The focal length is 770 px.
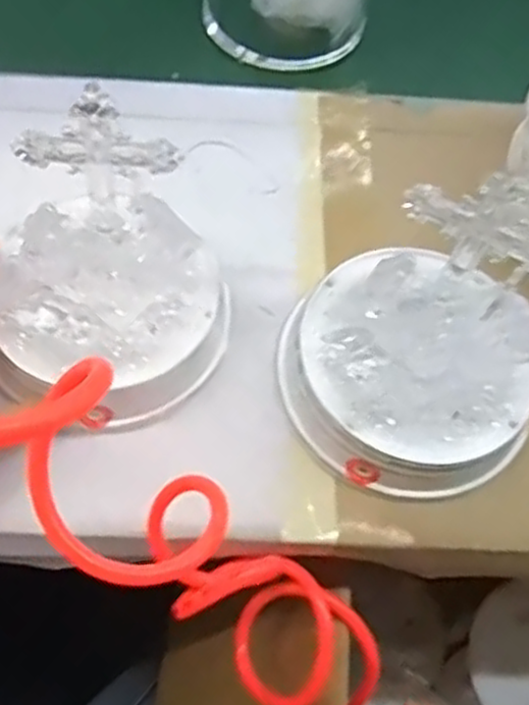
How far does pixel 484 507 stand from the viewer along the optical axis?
17.77 inches

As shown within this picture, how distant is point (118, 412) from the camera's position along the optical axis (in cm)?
43.7

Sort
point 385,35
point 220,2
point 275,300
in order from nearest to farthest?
point 275,300 → point 220,2 → point 385,35

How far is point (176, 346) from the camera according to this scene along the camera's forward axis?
43.4cm

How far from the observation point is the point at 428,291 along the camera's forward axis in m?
0.452

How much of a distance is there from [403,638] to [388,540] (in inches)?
14.28

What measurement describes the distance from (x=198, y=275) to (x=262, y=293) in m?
0.055

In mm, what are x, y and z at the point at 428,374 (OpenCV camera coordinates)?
(90, 12, 432)

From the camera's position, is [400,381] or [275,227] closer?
[400,381]

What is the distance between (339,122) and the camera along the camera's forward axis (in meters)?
0.571

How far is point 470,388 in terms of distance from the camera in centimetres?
43.2

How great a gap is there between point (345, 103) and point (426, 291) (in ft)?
0.652

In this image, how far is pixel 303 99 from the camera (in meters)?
0.570

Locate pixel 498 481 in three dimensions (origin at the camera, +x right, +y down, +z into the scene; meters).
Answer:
(0.137, 0.075, 0.463)

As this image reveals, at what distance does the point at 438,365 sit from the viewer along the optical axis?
434 millimetres

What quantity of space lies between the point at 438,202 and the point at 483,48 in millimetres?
665

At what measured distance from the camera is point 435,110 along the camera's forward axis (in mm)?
579

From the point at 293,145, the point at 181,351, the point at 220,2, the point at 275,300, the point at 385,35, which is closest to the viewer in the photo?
the point at 181,351

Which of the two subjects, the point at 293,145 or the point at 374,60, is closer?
the point at 293,145

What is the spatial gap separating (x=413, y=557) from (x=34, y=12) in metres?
0.590

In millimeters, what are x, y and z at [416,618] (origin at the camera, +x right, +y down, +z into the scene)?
(144, 253, 759)

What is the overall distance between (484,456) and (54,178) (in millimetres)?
331

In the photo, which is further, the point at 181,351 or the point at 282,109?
the point at 282,109
